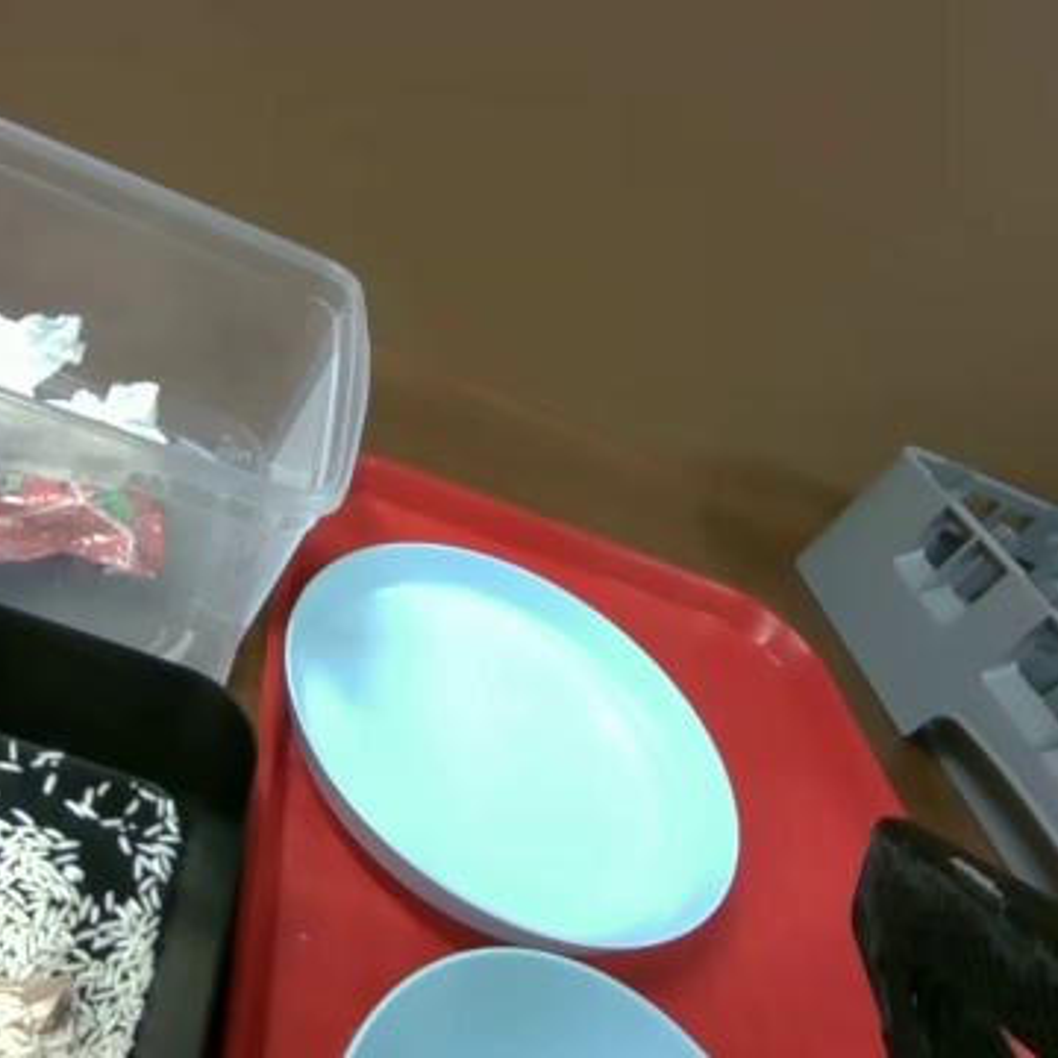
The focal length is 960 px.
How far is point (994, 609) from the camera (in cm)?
48.4
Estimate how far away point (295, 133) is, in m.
0.53
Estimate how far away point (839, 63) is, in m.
0.53
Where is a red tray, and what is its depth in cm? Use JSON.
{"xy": [756, 983], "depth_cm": 32.7}
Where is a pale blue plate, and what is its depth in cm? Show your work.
Pixel: (512, 759)
Edges: (304, 591), (711, 916)
Apparent size = √((711 − 304)² + (916 − 591)²) = 521 px
Physical size ≈ 18.2 cm
Depth = focal length × physical size ÷ apparent size = 960 × 18.2 ÷ 521 = 33.5 cm
